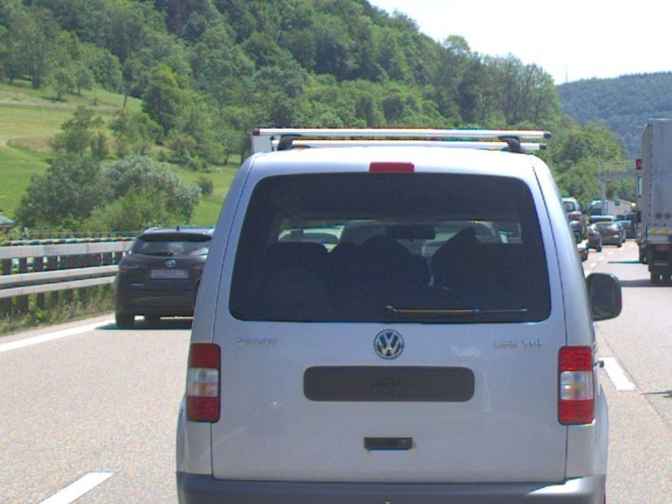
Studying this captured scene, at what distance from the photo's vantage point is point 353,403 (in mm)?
10724

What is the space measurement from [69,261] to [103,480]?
2942 centimetres

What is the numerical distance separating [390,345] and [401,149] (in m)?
1.96

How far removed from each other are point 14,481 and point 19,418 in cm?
515

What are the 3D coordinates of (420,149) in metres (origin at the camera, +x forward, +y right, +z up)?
(12.49, 0.37, 0.45)

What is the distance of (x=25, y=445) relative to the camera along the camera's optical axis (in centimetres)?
1923

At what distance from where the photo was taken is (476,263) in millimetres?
10809

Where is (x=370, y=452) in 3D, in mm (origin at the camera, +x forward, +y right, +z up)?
(10712, 130, -752)

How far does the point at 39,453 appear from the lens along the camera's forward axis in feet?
60.0

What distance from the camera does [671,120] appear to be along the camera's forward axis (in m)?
65.6

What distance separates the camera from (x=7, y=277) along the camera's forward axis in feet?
127

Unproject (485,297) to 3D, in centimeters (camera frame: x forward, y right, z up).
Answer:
(1103, 58, -17)

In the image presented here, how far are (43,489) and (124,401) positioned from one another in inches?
299

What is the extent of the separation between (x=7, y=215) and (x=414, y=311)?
112ft

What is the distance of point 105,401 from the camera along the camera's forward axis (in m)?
23.5

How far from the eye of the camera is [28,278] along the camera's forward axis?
132 feet

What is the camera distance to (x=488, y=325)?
10.7 m

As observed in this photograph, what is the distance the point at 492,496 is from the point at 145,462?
23.8 feet
